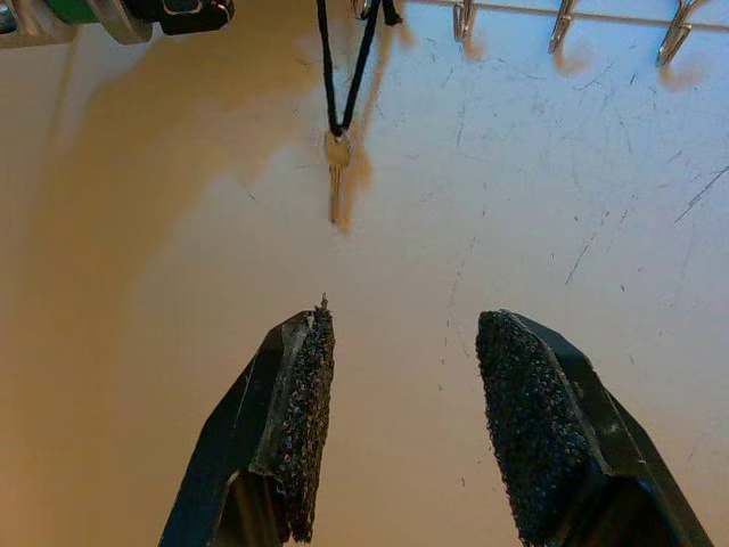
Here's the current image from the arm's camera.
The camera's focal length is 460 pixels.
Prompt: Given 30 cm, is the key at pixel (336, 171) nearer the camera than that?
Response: yes

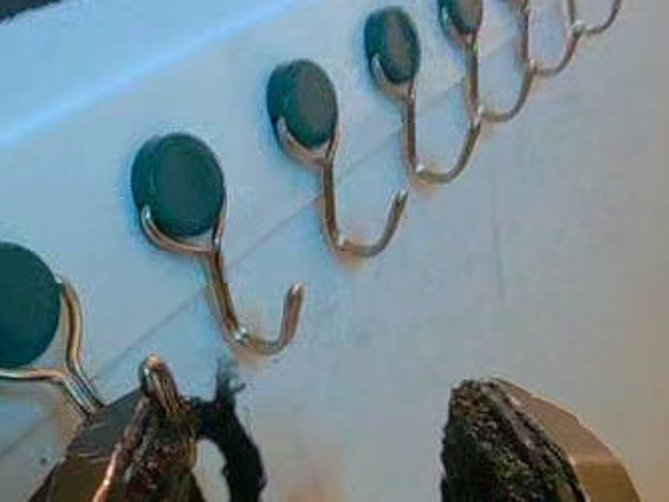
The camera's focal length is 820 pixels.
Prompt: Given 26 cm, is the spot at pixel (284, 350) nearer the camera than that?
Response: yes

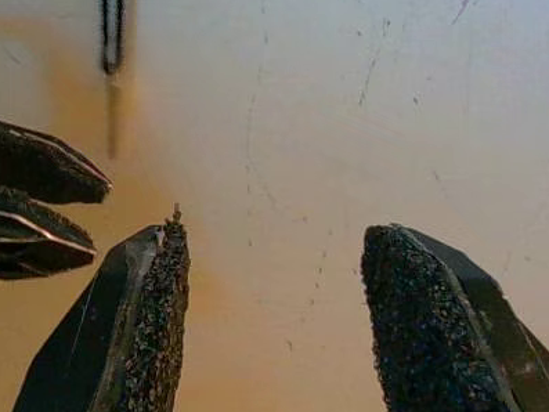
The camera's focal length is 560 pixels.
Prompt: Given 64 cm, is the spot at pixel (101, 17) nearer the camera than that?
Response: yes

